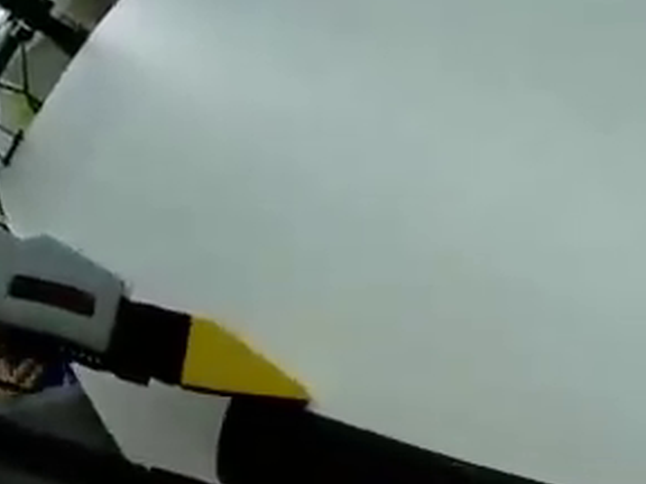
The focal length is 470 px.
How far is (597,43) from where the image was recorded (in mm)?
155

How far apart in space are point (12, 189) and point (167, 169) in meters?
0.371

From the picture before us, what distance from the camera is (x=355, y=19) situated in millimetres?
236

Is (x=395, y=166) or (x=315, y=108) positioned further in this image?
(x=315, y=108)

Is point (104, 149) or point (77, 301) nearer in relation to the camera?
point (77, 301)

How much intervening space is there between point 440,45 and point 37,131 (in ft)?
1.769

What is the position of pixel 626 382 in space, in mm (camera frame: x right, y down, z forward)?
(83, 37, 106)

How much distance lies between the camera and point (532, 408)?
11.8 cm

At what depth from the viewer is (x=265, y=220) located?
0.205 metres

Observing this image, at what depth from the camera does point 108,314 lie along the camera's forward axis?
0.126 meters

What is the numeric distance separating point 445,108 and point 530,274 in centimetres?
7.8

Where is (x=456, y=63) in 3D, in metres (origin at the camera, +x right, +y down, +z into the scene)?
(0.053, -0.077, 0.186)

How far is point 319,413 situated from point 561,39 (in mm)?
174

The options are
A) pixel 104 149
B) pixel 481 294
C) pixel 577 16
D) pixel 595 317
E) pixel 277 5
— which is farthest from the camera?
pixel 104 149

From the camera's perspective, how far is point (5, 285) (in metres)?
0.111

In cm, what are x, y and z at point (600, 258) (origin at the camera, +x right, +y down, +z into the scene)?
(8.2, 0.3, 12.4)

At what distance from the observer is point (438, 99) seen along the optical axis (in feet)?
0.597

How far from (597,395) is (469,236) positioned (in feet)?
0.215

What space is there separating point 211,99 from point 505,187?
19.3 centimetres

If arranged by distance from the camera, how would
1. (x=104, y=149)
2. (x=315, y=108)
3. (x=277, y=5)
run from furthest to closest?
(x=104, y=149)
(x=277, y=5)
(x=315, y=108)

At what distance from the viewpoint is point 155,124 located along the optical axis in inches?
12.04

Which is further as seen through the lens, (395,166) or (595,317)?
(395,166)

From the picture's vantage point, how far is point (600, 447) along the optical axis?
103 mm
